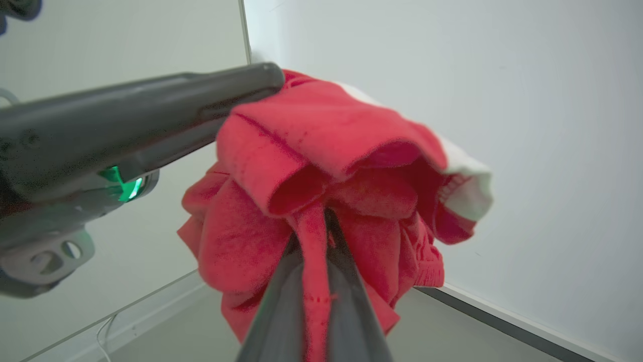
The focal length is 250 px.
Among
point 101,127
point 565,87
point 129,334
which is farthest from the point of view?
point 129,334

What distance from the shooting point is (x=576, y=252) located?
1.484 feet

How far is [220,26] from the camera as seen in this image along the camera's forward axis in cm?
68.3

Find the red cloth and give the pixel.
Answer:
(322, 151)

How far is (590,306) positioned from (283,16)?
109.8 cm

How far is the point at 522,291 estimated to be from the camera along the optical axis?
1.809 ft

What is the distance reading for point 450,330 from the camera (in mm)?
624

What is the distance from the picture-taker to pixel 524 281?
0.541 metres

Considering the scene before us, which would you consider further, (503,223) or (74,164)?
(503,223)

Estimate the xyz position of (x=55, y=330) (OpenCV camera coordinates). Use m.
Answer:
(-0.609, 0.299, 0.527)

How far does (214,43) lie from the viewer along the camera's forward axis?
0.685 m

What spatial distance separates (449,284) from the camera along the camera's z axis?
0.683 m

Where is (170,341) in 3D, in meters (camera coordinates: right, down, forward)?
(-0.395, 0.371, 0.631)

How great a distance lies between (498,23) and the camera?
42.1 centimetres

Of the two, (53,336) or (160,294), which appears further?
(160,294)

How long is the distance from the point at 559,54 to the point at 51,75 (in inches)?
37.10

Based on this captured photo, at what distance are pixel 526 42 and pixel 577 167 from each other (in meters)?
0.235

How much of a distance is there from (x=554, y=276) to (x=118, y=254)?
994 millimetres
